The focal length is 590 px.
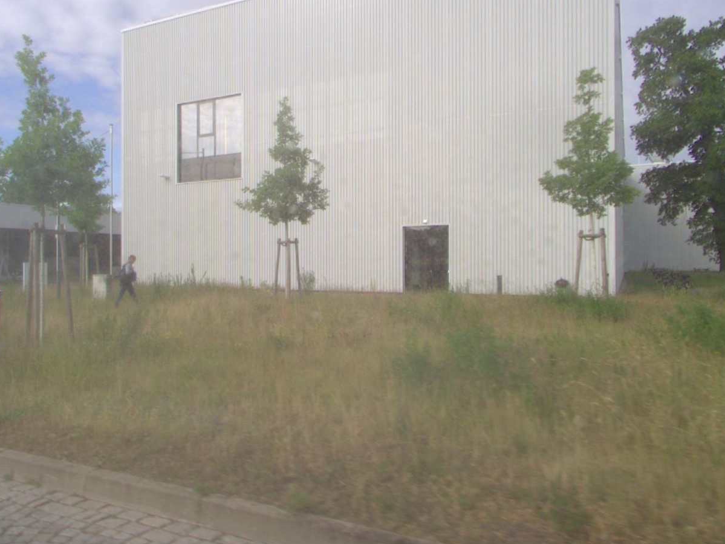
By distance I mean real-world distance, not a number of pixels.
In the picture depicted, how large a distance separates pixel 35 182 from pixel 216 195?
21140 millimetres

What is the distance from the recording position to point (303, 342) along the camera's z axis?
32.1ft

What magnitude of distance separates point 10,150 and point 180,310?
573 cm

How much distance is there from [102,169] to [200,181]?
21152mm

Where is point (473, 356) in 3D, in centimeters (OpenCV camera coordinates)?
(115, 86, 646)

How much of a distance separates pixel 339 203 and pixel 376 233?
90.2 inches

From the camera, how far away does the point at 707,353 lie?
827 cm

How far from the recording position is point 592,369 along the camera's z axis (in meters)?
7.15

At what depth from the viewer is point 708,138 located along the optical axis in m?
56.9

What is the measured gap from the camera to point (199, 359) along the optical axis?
7.47 m

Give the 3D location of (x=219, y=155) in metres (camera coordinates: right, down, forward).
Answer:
(-7.73, -6.06, 31.32)

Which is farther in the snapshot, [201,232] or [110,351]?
[201,232]

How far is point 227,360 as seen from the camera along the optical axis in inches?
329

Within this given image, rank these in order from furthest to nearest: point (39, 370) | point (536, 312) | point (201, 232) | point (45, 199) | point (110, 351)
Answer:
point (201, 232)
point (536, 312)
point (45, 199)
point (110, 351)
point (39, 370)

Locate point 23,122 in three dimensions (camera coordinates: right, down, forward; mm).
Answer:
(-5713, -2421, 9388)

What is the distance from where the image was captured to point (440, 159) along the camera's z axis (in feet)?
84.7

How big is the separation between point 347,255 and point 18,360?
20.4 meters

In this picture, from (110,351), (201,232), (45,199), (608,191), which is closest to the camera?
(110,351)

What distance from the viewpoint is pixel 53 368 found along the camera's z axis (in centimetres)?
644

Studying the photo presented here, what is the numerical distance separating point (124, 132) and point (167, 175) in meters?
4.10

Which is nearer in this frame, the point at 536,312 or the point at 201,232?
the point at 536,312

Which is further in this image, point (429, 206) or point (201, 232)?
point (201, 232)

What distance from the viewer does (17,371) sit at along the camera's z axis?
7.18m
